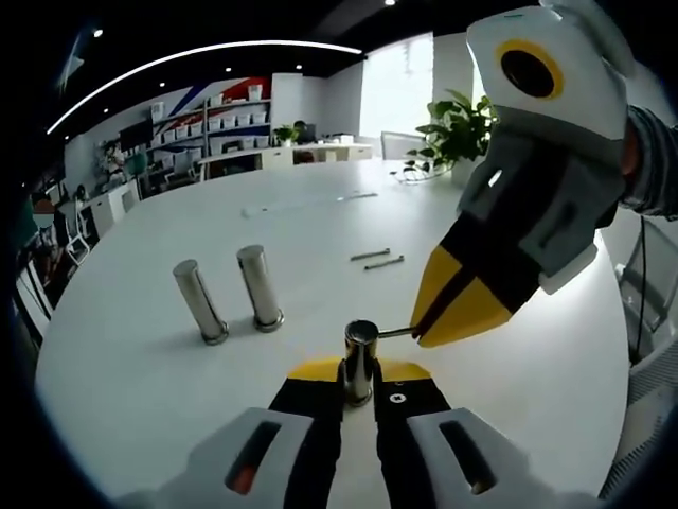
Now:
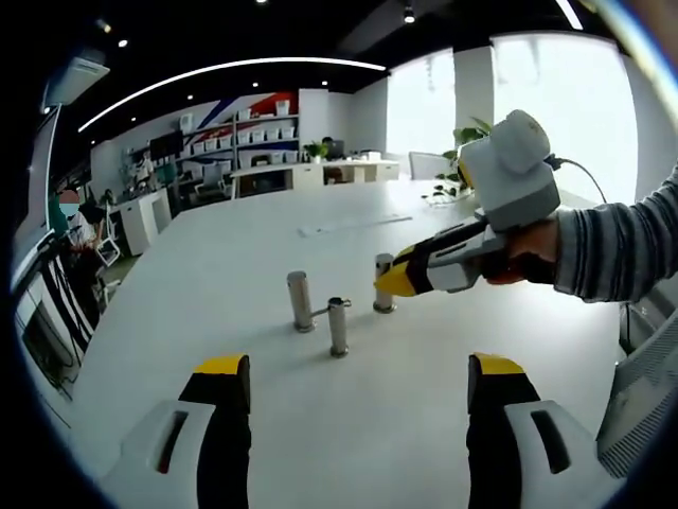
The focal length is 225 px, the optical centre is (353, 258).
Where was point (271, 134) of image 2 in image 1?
[243, 119]
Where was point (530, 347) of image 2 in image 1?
[534, 360]
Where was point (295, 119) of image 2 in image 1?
[267, 103]
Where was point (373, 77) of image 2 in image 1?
[349, 61]
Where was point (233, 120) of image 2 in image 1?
[204, 106]
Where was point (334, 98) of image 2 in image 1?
[308, 82]
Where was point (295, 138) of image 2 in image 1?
[266, 123]
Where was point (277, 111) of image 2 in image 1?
[249, 96]
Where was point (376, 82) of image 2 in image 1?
[352, 66]
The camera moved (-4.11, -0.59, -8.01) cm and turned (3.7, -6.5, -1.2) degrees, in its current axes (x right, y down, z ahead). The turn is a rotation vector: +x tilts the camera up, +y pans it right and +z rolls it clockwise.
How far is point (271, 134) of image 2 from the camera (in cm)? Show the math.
Same point in image 1: (243, 119)
Lens distortion: too large to triangulate
Depth: about 404.6 cm
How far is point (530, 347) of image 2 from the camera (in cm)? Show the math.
Same point in image 1: (534, 360)
Lens distortion: too large to triangulate
Depth: about 18.4 cm
